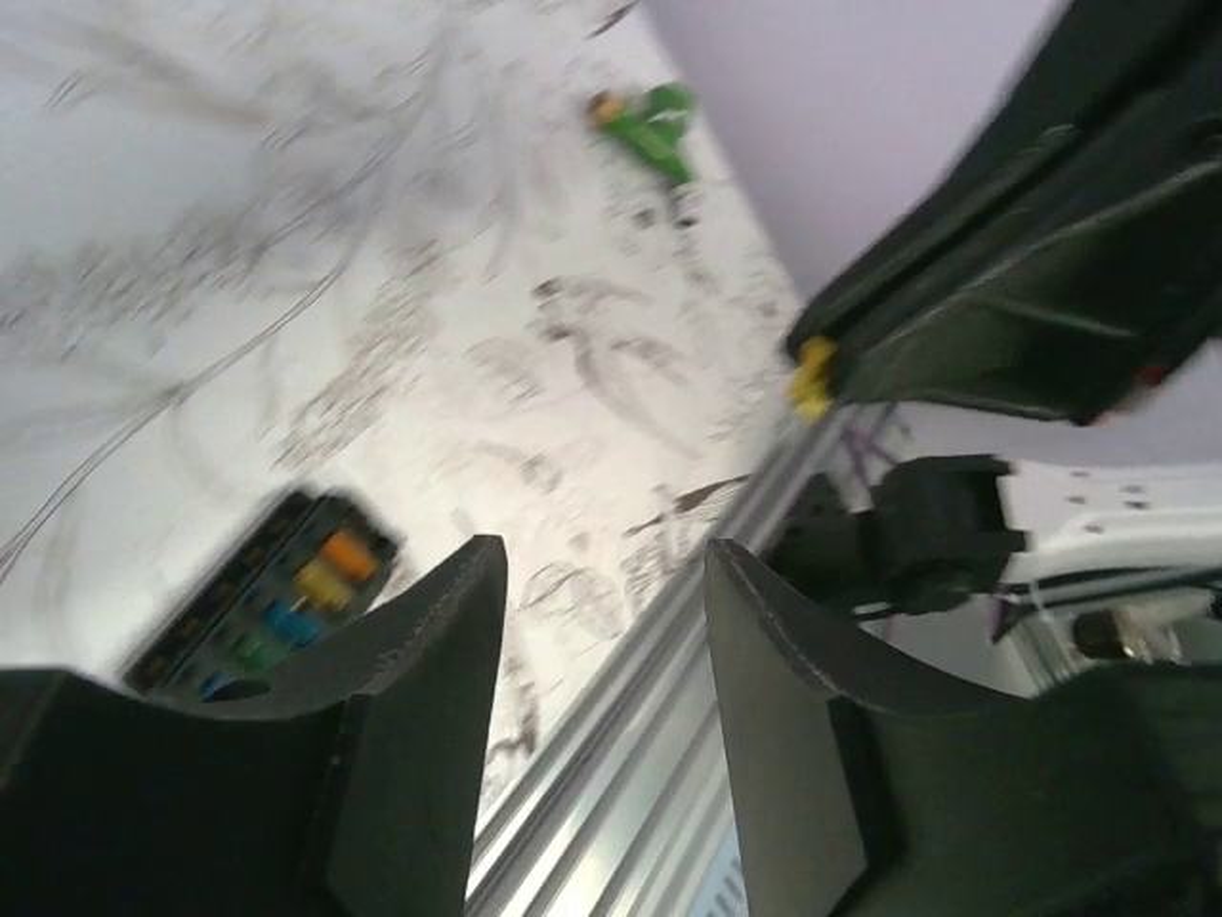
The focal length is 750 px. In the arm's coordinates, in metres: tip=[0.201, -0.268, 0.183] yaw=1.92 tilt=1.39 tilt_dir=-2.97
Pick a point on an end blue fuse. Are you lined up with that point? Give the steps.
End blue fuse: at (291, 625)
Where the gripper would land if lowered vertically: (251, 667)
Gap right in the image ≈ -0.001 m
Gap up in the image ≈ 0.010 m
Image right, in the arm's axes = (cos(yaw), sin(yaw)) = (cos(1.92), sin(1.92)) = (-0.342, 0.940)
Image up, in the arm's axes = (-sin(yaw), cos(yaw)) = (-0.940, -0.342)
Move = gap right * image right + gap up * image up = -0.001 * (-0.342, 0.940) + 0.010 * (-0.940, -0.342) = (-0.009, -0.004) m
Target = tip + move = (0.201, -0.268) + (-0.009, -0.004) = (0.192, -0.272) m
Length of the move = sqrt((-0.009)^2 + (-0.004)^2) = 0.010 m
Lined up (within 0.02 m)? 0.010 < 0.02, so yes
